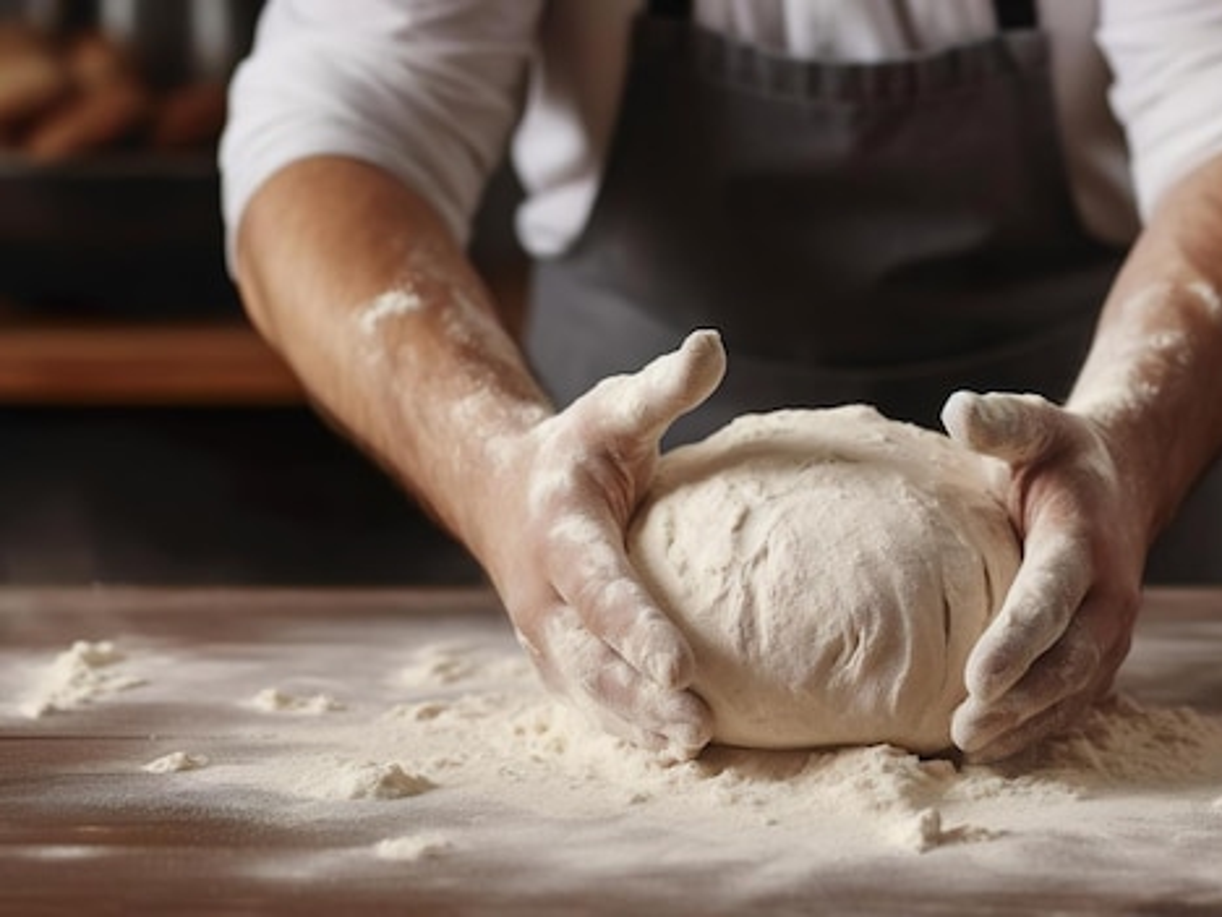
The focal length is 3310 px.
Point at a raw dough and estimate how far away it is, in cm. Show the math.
Pixel: (829, 576)
Opposite edges: (641, 513), (985, 623)
Apparent span = sqrt((985 - 641)^2 + (623 - 513)^2) = 361 px
Physical span: about 17.5 cm
Depth = focal length * physical span / apparent span = 3310 * 17.5 / 361 = 160.5 cm
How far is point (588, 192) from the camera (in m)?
2.230
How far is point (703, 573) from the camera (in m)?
1.602
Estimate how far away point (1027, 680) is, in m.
1.563
